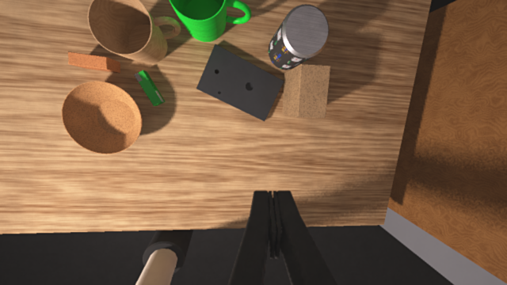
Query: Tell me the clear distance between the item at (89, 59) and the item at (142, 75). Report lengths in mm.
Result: about 31 mm
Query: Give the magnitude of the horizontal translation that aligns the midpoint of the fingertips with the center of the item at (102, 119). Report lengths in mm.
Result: about 243 mm
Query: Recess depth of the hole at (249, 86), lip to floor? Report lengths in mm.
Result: about 8 mm
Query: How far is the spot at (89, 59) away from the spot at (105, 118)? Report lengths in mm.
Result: about 105 mm
